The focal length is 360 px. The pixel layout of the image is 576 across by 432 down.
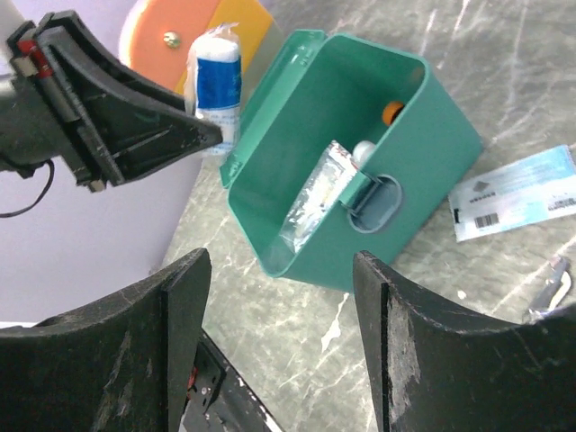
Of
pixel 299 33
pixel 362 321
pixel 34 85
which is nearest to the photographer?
pixel 362 321

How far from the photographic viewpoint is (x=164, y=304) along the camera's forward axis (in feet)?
0.325

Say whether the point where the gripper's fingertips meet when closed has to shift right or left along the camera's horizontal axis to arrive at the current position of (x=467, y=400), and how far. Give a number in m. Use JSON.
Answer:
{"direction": "right", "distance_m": 0.031}

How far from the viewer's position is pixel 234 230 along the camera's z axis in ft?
1.998

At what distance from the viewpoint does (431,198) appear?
13.04 inches

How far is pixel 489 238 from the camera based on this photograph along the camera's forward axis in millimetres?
307

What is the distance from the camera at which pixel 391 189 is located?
0.267m

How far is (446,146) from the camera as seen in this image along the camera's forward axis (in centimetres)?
30.2

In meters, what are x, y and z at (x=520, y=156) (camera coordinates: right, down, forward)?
(0.200, -0.051, 0.310)

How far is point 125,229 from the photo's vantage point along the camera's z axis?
746mm

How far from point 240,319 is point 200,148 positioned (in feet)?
1.068

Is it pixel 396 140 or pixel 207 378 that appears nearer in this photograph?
pixel 396 140

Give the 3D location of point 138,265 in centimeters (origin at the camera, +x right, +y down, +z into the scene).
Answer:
(-34.7, 11.6, 78.1)

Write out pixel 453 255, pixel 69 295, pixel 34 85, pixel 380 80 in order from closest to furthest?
1. pixel 34 85
2. pixel 453 255
3. pixel 380 80
4. pixel 69 295

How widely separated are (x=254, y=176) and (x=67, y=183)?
1.500 ft

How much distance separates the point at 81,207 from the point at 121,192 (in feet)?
0.254

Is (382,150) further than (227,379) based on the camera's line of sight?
No

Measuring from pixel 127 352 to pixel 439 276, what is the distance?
30.5 centimetres

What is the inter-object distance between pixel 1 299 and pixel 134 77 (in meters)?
0.635

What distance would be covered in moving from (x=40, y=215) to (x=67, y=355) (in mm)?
737

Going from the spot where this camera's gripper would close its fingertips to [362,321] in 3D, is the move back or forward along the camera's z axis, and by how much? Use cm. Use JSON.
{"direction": "back", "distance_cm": 2.1}

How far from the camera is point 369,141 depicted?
0.403m

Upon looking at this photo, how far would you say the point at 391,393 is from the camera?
9.2cm

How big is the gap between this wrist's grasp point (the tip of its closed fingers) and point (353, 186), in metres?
0.136

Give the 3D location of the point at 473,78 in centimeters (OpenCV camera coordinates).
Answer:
(18.7, -14.1, 36.7)

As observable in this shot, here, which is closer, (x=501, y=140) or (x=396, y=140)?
(x=396, y=140)

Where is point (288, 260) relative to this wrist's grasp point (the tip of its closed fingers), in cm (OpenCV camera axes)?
(-0.3, 3.0, 20.7)
